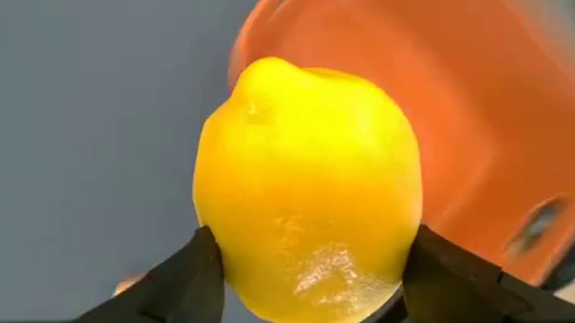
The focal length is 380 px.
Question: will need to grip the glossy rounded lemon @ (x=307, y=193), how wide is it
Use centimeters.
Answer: About 5.9 centimeters.

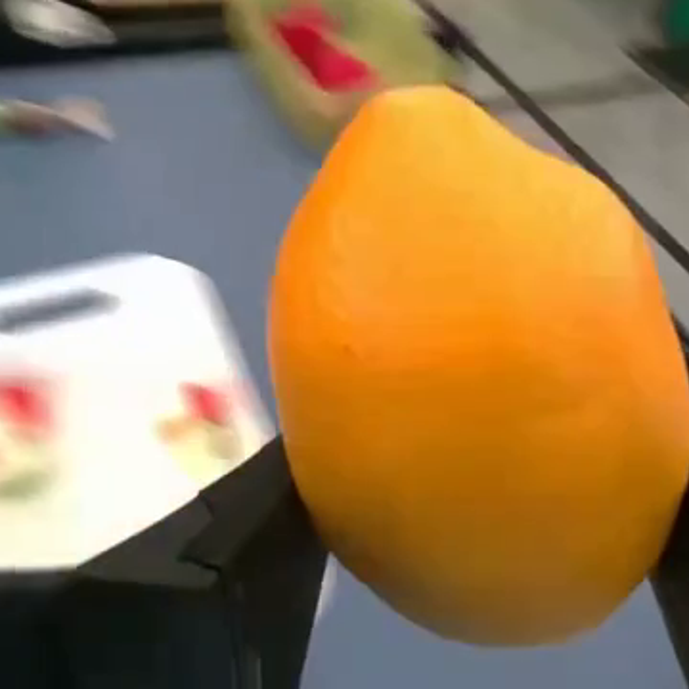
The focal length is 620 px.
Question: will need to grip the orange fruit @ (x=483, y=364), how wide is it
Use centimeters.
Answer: About 5.9 centimeters.

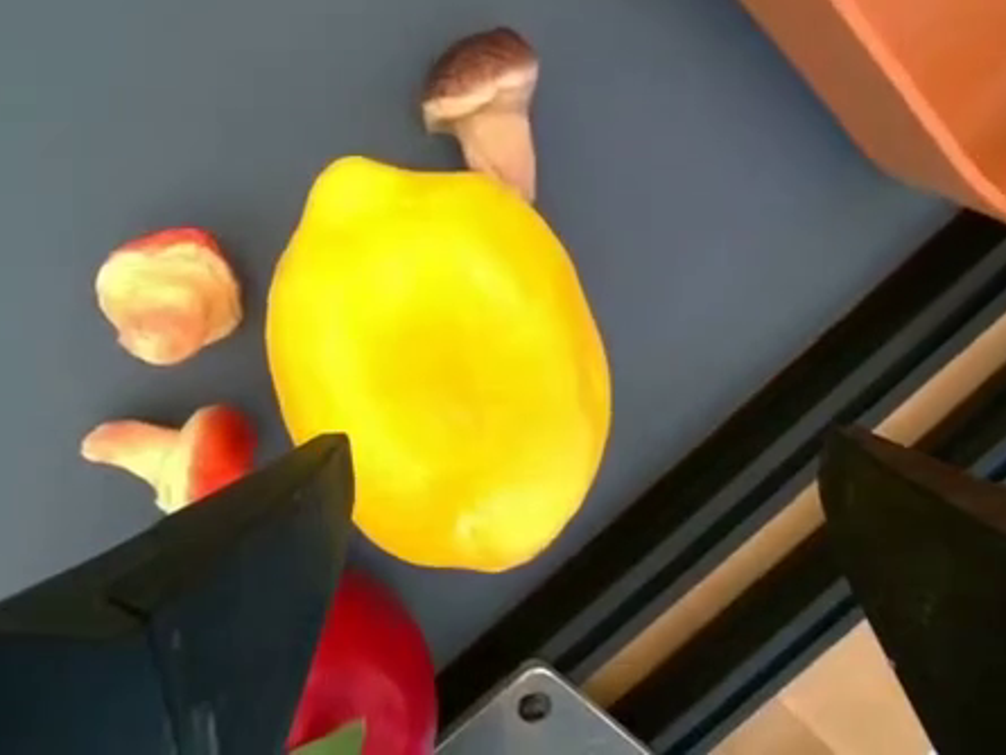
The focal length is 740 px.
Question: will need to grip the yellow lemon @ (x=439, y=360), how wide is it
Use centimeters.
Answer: About 6.6 centimeters.

